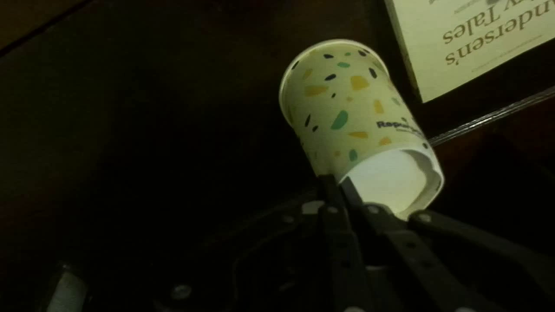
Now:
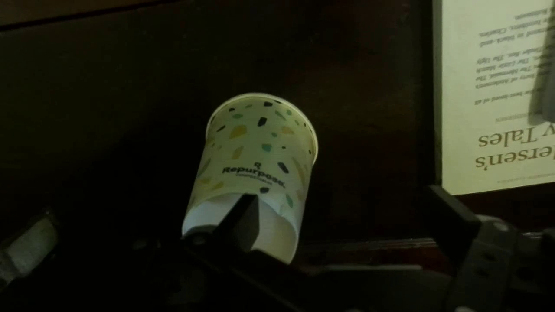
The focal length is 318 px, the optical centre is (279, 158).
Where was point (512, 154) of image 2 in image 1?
[479, 40]
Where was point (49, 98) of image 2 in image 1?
[6, 150]
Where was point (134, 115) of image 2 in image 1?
[98, 135]
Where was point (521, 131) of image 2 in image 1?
[482, 13]
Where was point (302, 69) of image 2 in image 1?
[245, 28]
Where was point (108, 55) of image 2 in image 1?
[41, 87]
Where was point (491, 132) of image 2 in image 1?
[454, 25]
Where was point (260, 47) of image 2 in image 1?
[193, 22]
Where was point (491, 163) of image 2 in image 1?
[461, 55]
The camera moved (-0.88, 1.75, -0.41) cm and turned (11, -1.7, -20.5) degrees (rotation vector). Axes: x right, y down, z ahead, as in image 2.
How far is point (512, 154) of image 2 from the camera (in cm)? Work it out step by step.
Same point in image 1: (479, 40)
Lens distortion: small
Without the rotation = (479, 40) rotated by (-11, 1.7, 20.5) degrees = (504, 179)
Parallax in y = 179 − 154 = 25 px
Pixels from centre = 179 − 158 = 21 px
Depth = (focal length × move down − pixels from centre × move ahead) / parallax = (318 × 1.75 − 21 × (-0.41)) / 25 = (556.5 − (-8.61)) / 25 = 565.11 / 25 = 22.6 cm
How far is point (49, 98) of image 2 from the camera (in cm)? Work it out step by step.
Same point in image 1: (6, 150)
Lens distortion: small
Without the rotation = (6, 150) rotated by (-11, 1.7, 20.5) degrees = (34, 119)
Parallax in y = 119 − 98 = 21 px
Pixels from centre = 119 − 158 = -39 px
Depth = (focal length × move down − pixels from centre × move ahead) / parallax = (318 × 1.75 − (-39) × (-0.41)) / 21 = (556.5 − 15.99) / 21 = 540.51 / 21 = 25.7 cm
